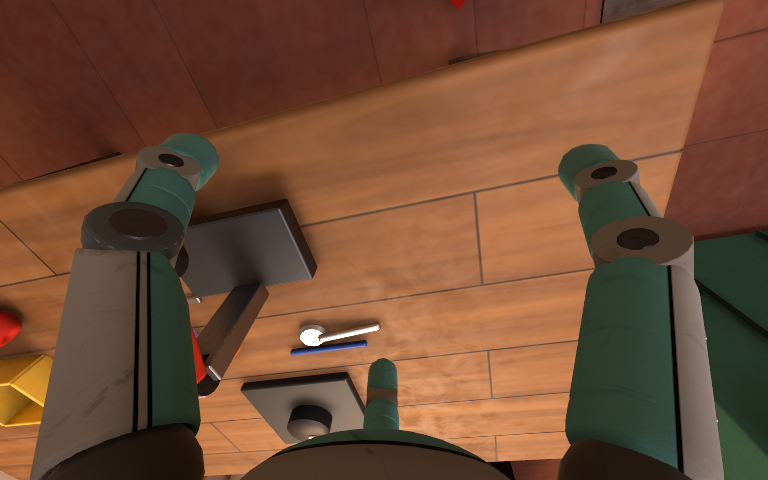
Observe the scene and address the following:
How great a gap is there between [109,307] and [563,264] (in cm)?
36.5

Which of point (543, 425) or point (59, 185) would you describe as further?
point (543, 425)

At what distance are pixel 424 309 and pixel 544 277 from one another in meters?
0.144

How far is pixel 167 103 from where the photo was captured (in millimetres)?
984

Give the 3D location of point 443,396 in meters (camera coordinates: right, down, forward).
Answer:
(0.096, 0.252, 0.463)

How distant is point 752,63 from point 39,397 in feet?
6.001

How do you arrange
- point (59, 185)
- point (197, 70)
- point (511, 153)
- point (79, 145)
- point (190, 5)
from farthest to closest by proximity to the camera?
point (79, 145) > point (197, 70) > point (190, 5) > point (59, 185) > point (511, 153)

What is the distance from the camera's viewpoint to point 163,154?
110 millimetres

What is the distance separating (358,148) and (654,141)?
0.257 m

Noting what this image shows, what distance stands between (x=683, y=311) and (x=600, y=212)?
0.042 metres

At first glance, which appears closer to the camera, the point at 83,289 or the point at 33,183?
the point at 83,289

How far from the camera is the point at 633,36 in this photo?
21.1cm

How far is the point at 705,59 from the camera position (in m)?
0.217

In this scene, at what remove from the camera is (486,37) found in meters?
0.846

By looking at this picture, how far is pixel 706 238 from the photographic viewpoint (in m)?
1.153

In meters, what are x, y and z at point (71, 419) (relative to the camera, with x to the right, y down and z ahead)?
(-0.052, 0.030, 0.048)

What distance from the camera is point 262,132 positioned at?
260mm

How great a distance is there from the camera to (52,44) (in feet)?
2.982

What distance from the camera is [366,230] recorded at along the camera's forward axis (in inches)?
12.13

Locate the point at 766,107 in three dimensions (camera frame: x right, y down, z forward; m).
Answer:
(1.206, -0.418, 0.905)

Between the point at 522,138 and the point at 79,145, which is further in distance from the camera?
the point at 79,145

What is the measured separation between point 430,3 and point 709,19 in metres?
0.801

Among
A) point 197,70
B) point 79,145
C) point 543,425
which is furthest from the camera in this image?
point 79,145
